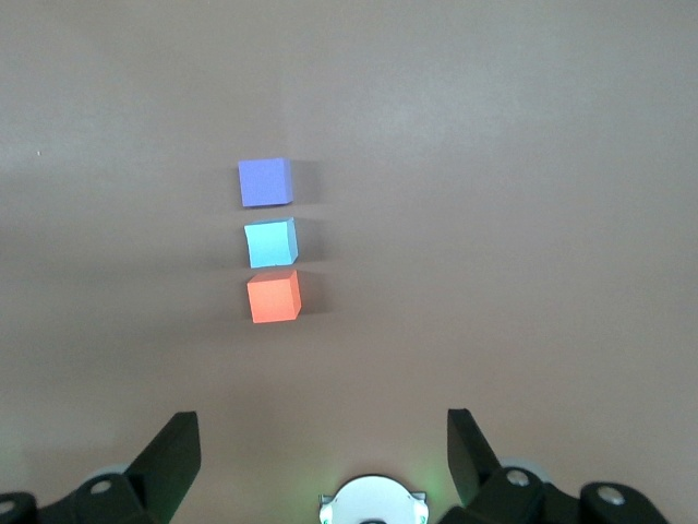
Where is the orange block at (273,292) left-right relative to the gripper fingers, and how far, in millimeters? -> 96 to the left
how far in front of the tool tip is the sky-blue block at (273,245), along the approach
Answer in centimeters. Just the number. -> 42.2
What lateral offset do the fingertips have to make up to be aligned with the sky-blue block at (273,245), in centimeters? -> 9.3 to the left
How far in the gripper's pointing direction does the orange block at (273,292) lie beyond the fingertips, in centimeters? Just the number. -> 43.1
